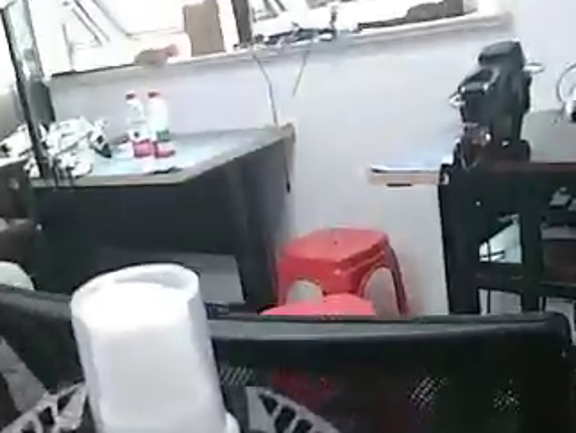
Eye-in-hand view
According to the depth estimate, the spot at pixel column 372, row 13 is 2.38 m from the camera.
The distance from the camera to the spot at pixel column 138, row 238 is 2.57 m.
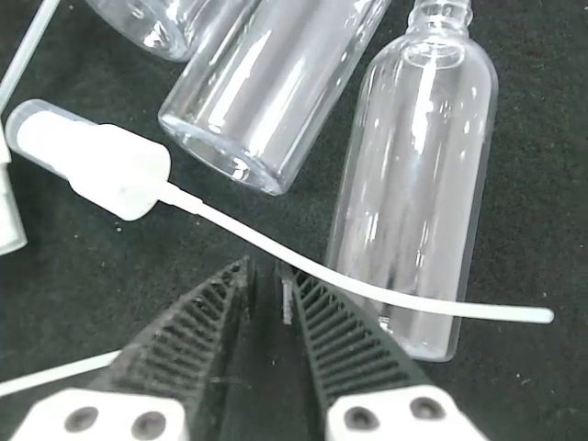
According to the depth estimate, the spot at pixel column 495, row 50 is 0.16 m from the camera.
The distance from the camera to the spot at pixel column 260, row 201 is 0.15 m.
